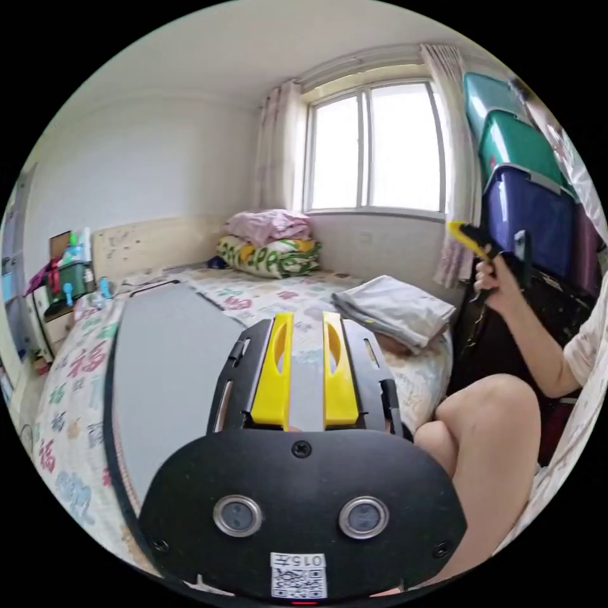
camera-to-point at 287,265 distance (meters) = 1.52
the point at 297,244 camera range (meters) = 1.60
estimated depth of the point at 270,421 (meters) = 0.06
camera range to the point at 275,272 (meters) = 1.47
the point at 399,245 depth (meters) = 1.30
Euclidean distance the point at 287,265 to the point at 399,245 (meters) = 0.98
